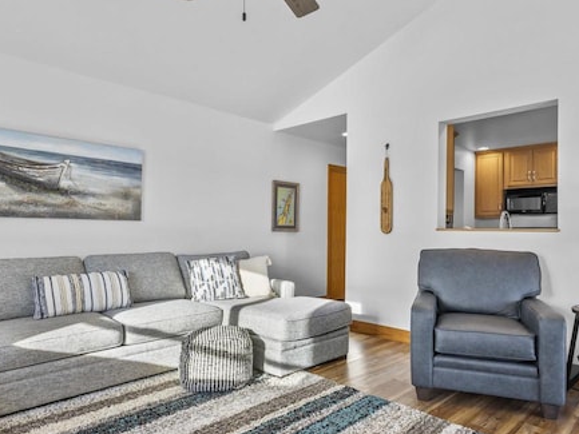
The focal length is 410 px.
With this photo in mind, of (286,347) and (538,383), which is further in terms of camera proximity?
(286,347)

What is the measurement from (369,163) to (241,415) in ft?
9.17

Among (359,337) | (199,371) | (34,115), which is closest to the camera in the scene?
(199,371)

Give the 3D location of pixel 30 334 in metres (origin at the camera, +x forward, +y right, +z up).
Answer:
(2.46, -1.53, -0.70)

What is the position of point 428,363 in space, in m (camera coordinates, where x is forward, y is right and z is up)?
(2.50, 0.87, -0.92)

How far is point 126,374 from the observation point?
278 cm

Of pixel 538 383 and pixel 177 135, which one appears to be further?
pixel 177 135

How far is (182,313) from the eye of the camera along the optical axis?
3.05 metres

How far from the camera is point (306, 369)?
10.1 feet

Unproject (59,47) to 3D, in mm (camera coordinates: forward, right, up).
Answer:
(3219, -1736, 1280)

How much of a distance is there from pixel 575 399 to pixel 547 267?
957 mm

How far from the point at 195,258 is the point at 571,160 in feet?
10.6

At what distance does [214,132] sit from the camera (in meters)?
4.50

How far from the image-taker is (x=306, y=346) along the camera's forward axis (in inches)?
120

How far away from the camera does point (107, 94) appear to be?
373 cm

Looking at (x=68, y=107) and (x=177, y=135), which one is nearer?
(x=68, y=107)

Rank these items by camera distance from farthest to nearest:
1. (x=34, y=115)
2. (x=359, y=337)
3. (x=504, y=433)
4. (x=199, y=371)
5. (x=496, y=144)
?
(x=496, y=144), (x=359, y=337), (x=34, y=115), (x=199, y=371), (x=504, y=433)

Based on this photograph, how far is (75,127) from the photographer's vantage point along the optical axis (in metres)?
3.55

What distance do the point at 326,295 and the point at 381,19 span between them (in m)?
3.66

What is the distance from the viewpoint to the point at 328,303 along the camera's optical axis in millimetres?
3310

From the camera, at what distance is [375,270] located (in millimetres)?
4158

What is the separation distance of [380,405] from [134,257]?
2.37 m

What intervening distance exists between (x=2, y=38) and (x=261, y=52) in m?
1.95
